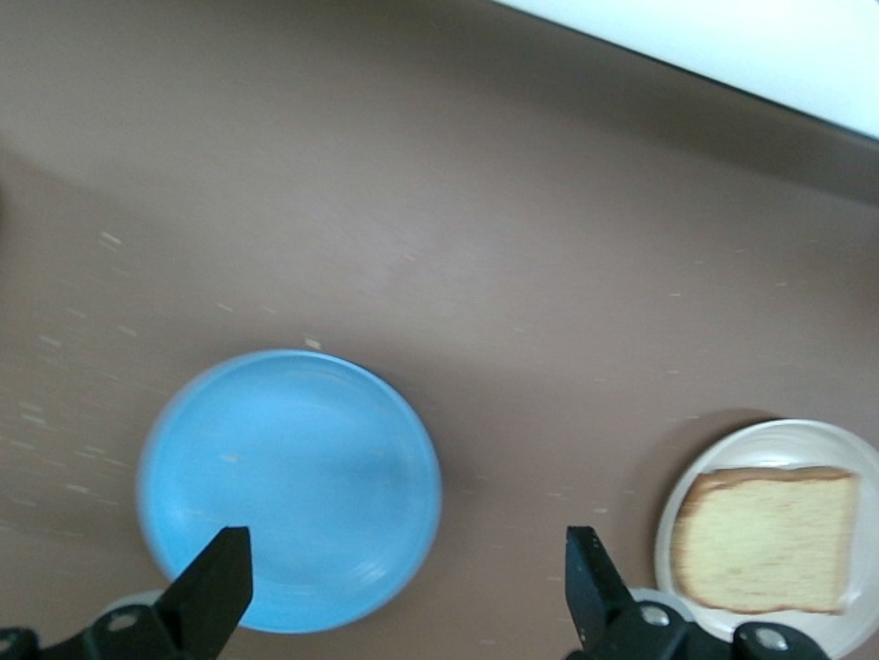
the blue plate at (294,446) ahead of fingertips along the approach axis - 8.4 in.
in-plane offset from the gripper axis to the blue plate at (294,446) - 3.8 in left, 1.4 in down.
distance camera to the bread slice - 15.8 in.
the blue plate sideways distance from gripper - 3.8 in left.
